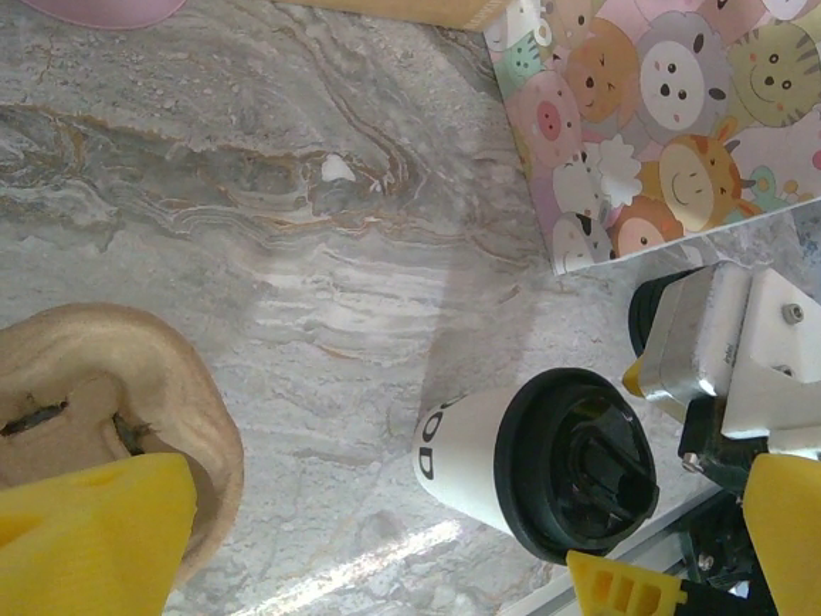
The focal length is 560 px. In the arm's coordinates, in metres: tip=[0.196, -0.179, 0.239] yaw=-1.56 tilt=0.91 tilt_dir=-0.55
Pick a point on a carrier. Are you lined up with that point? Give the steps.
Carrier: pixel (128, 389)
Where the gripper would land if it went straight down: (246, 458)
Offset right in the picture ≈ -0.043 m
Offset up in the picture ≈ 0.025 m
Picture right, in the arm's axes = (cos(yaw), sin(yaw)) = (cos(-1.56), sin(-1.56)) = (0.011, -1.000)
Picture up, in the arm's axes = (-sin(yaw), cos(yaw)) = (1.000, 0.011)
Move = offset right · picture right + offset up · picture up = -0.043 · (0.011, -1.000) + 0.025 · (1.000, 0.011) = (0.025, 0.043) m
Goal = tip + move = (0.196, -0.179) + (0.025, 0.043) = (0.221, -0.136) m
Length of the move = √(0.025² + 0.043²) = 0.050 m
Lined up (within 0.02 m)? 0.050 ≥ 0.02, so no
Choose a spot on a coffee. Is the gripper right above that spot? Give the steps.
Coffee: pixel (475, 450)
Where the gripper would land if it went straight down: (246, 458)
Offset right in the picture ≈ 0.104 m
Offset up in the picture ≈ 0.002 m
Picture right, in the arm's axes = (cos(yaw), sin(yaw)) = (cos(-1.56), sin(-1.56)) = (0.011, -1.000)
Picture up, in the arm's axes = (-sin(yaw), cos(yaw)) = (1.000, 0.011)
Move = offset right · picture right + offset up · picture up = 0.104 · (0.011, -1.000) + 0.002 · (1.000, 0.011) = (0.003, -0.104) m
Goal = tip + move = (0.196, -0.179) + (0.003, -0.104) = (0.199, -0.283) m
Length of the move = √(0.003² + (-0.104)²) = 0.104 m
Lined up (within 0.02 m)? 0.104 ≥ 0.02, so no
